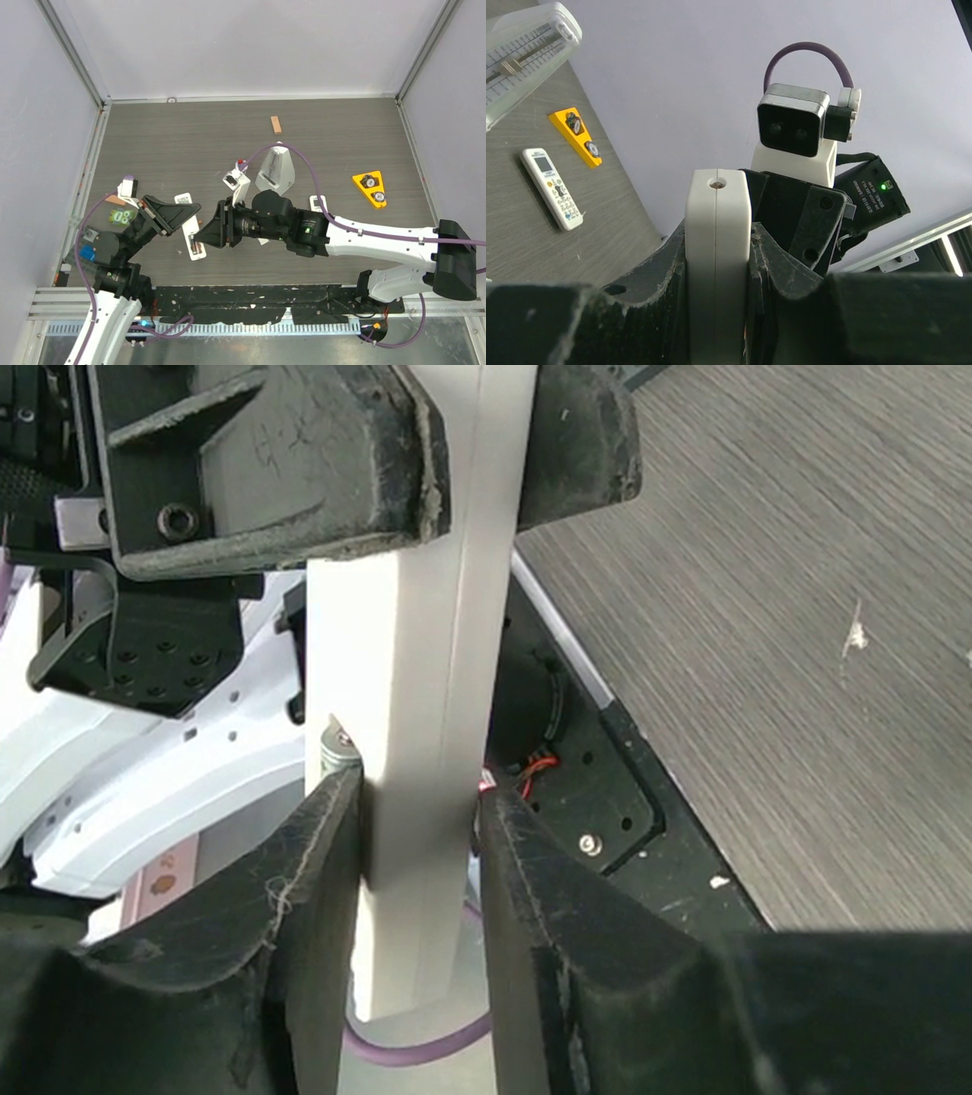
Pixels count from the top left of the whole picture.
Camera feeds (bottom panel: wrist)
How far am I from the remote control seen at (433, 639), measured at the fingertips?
0.041 metres
